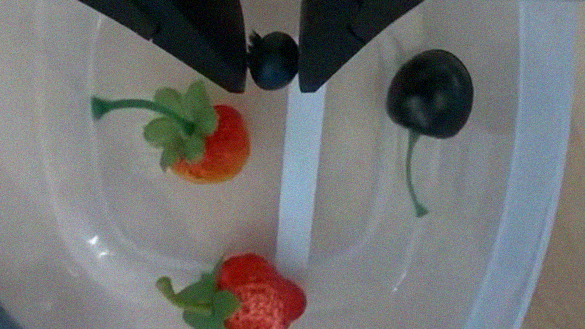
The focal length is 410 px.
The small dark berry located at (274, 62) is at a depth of 9.9 cm.
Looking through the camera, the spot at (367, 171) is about 13.9 cm away.
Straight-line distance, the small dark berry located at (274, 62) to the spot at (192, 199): 6.6 cm.
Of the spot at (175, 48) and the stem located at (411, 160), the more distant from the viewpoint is the stem located at (411, 160).
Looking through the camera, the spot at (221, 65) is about 8.6 cm away.
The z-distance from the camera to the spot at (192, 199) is 14.5 cm.
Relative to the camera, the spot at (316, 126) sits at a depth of 12.9 cm.
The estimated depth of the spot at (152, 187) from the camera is 14.5 cm.
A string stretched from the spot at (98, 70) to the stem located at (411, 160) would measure 10.8 cm.
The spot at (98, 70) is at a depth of 13.3 cm.
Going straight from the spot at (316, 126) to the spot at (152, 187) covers 6.3 cm.
